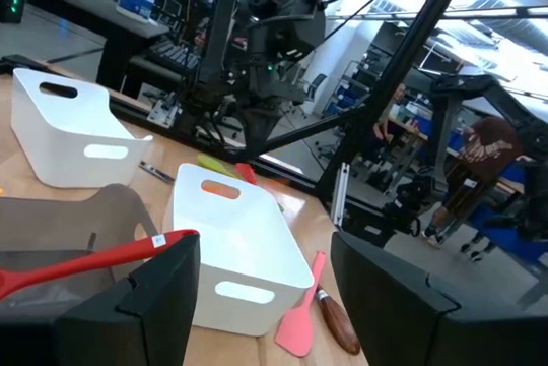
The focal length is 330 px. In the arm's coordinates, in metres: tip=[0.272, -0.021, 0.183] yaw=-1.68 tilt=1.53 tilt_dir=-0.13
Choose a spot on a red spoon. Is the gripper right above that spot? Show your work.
Red spoon: pixel (39, 275)
Spot straight below the gripper: below the picture
Gap right in the picture ≈ -0.101 m
Gap up in the picture ≈ 0.099 m
Picture right, in the arm's axes = (cos(yaw), sin(yaw)) = (cos(-1.68), sin(-1.68)) = (-0.109, -0.994)
Picture up, in the arm's axes = (-sin(yaw), cos(yaw)) = (0.994, -0.109)
Move = gap right × picture right + gap up × picture up = -0.101 × (-0.109, -0.994) + 0.099 × (0.994, -0.109) = (0.109, 0.090) m
Goal = tip + move = (0.272, -0.021) + (0.109, 0.090) = (0.381, 0.069) m
Distance to move = √(0.109² + 0.090²) = 0.141 m
Lined up (within 0.02 m)? 0.141 ≥ 0.02, so no
